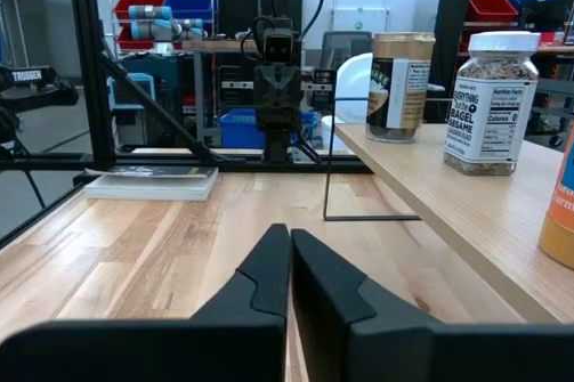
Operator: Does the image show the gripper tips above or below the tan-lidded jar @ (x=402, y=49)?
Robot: The gripper tips appear below the tan-lidded jar @ (x=402, y=49) in the image.
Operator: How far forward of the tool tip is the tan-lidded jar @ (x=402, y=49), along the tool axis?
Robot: Roughly 0.291 m.
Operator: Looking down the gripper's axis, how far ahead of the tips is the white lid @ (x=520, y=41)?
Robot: Estimated 0.181 m.
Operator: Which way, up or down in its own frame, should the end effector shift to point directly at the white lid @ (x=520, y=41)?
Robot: Go up.
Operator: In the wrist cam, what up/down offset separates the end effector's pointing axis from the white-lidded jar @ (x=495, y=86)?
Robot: Nudge it 0.026 m up.
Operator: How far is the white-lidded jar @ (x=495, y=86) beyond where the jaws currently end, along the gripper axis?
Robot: About 0.180 m.
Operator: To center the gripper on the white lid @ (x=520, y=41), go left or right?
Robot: It's right for the white lid @ (x=520, y=41).
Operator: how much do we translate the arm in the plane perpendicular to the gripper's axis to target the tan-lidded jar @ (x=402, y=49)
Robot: Jog 0.133 m right and 0.049 m up.
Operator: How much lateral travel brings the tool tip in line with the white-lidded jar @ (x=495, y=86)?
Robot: About 0.164 m right.
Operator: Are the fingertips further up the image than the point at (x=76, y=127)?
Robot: No.
